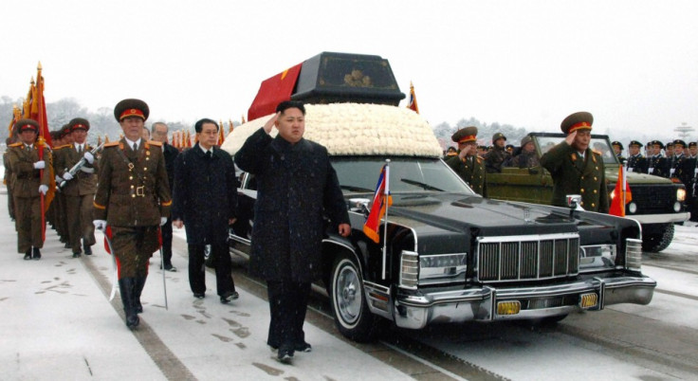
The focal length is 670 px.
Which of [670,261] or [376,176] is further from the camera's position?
[670,261]

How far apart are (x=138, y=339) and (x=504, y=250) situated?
296 cm

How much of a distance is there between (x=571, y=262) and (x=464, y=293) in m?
1.02

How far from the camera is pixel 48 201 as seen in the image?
10219 millimetres

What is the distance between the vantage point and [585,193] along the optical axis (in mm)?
7066

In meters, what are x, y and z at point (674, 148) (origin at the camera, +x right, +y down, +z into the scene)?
(8.44, -1.09, 17.38)

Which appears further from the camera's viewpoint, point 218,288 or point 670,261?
point 670,261

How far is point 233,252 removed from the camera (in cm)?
920

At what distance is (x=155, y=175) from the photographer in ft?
20.3

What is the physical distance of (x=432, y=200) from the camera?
5.89 m

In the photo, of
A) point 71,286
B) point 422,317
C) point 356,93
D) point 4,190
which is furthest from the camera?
point 4,190

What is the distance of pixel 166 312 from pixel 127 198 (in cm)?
120

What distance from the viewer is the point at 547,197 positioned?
438 inches

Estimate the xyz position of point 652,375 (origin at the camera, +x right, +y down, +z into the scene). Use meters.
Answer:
(2.03, 1.24, 4.48)

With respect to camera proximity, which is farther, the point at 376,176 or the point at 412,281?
the point at 376,176

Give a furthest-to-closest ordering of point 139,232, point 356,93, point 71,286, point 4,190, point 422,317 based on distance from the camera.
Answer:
point 4,190, point 356,93, point 71,286, point 139,232, point 422,317

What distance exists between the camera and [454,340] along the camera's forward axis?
540cm

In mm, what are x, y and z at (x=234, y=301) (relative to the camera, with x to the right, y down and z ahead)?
(-1165, 1136, 6840)

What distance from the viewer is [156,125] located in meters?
9.09

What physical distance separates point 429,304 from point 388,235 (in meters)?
0.60

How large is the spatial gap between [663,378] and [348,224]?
234 cm

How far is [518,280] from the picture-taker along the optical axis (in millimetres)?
4793

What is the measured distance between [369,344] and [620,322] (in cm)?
241
